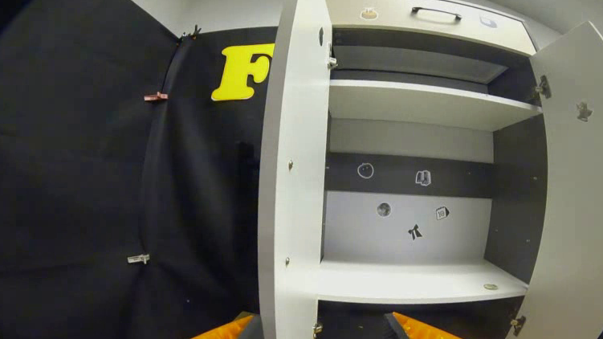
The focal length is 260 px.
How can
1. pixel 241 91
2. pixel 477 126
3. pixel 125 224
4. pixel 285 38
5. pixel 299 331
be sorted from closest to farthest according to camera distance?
1. pixel 285 38
2. pixel 299 331
3. pixel 477 126
4. pixel 125 224
5. pixel 241 91

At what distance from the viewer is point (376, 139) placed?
27.01 inches

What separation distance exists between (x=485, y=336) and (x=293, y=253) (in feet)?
2.10

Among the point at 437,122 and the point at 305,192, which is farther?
the point at 437,122

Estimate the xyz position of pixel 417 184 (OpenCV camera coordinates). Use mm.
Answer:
(317, 40, 649)

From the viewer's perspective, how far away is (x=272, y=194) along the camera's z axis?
18.7 centimetres

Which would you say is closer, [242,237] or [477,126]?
[477,126]

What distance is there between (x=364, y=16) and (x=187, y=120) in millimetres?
776

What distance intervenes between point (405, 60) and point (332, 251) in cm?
62.6

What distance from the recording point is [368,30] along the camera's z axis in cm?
47.3

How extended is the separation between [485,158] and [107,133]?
1.20 metres

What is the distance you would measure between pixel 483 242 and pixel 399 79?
1.972ft

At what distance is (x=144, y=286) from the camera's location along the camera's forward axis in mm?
791

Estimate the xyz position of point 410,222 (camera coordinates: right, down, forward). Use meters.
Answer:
(0.298, 0.159, 0.640)

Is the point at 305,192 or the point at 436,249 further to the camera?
the point at 436,249

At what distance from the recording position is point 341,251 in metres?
0.67

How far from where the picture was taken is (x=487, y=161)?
0.61m

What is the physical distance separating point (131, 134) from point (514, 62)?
47.47 inches

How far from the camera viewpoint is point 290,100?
21.6cm

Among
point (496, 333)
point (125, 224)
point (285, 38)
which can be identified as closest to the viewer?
point (285, 38)

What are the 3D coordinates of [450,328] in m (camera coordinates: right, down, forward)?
(0.401, 0.481, 0.483)

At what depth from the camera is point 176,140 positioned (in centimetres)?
93.4

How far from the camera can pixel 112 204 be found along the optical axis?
2.308ft
